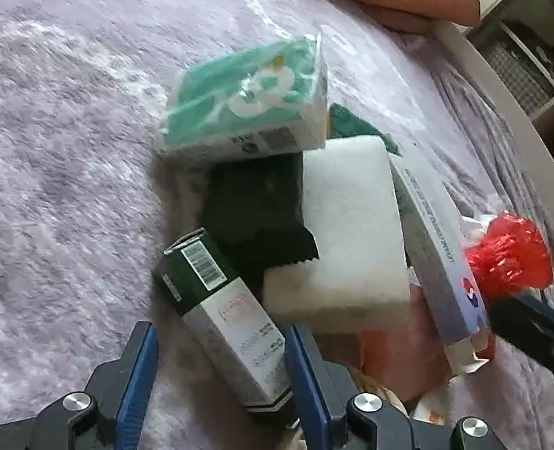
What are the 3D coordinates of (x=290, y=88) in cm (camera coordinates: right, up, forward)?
(0.7, 5.3, 13.8)

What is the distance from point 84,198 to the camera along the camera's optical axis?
130 millimetres

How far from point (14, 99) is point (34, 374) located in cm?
12.3

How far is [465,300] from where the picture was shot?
168 mm

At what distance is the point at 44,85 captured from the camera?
145 millimetres

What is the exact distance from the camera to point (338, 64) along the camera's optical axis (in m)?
0.36

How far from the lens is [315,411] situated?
0.262ft

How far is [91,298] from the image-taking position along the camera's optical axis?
11.3cm

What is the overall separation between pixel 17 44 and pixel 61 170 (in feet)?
0.31

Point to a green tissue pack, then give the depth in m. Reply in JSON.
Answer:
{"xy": [250, 105], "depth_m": 0.143}

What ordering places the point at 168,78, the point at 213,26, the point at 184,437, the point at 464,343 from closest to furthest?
the point at 184,437, the point at 464,343, the point at 168,78, the point at 213,26

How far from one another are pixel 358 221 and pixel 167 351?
86mm

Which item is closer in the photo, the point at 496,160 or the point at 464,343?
the point at 464,343

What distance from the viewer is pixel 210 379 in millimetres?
124

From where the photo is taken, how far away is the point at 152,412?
0.345 feet

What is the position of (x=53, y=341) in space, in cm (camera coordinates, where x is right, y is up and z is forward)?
(-7.0, -3.7, 9.8)

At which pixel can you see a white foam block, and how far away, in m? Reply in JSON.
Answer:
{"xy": [346, 237], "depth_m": 0.140}

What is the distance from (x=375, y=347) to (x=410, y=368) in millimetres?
24

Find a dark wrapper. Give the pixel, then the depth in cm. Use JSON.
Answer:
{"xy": [256, 207], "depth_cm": 14.7}

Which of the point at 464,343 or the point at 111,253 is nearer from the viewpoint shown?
the point at 111,253
